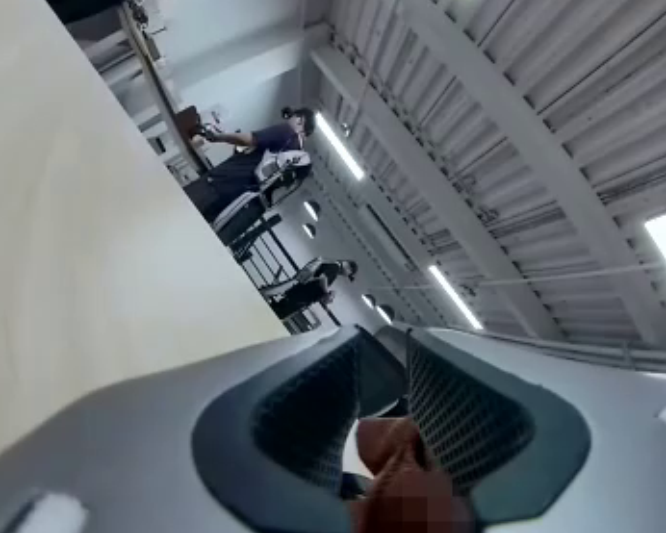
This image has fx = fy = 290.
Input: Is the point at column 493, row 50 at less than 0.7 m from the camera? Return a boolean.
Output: False
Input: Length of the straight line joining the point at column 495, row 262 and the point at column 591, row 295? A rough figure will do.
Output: Roughly 1.2 m in a straight line.
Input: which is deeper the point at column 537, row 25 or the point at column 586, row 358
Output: The point at column 586, row 358 is the farther one.
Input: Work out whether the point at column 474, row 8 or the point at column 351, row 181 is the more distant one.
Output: Looks like the point at column 351, row 181.
